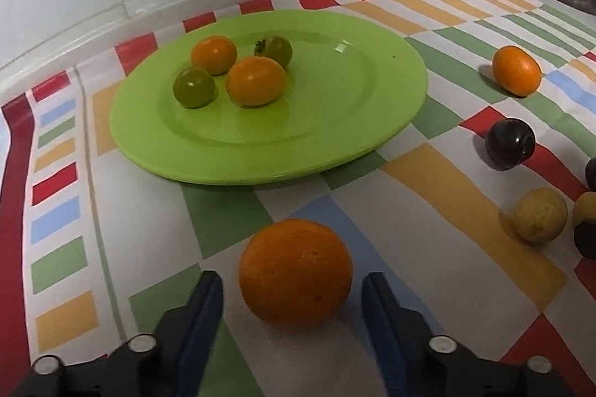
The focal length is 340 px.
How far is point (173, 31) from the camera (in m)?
0.300
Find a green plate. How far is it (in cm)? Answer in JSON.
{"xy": [356, 82], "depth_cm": 22.0}
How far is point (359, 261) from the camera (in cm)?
14.1
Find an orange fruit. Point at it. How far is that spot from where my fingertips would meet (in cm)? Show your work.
Where the fingertips would meet: pixel (290, 282), depth ~ 13.1 cm
Orange fruit: pixel (294, 273), depth ~ 10.4 cm
Ahead = object depth - fingertip depth = 10.4 - 13.1 = -2.7 cm
Right of the fingertips ~ 0.1 cm
Down from the fingertips ~ -1.0 cm
Total distance = sqrt(ahead**2 + right**2 + down**2) = sqrt((-2.7)**2 + 0.1**2 + (-1.0)**2) = 2.9 cm
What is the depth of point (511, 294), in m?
0.120
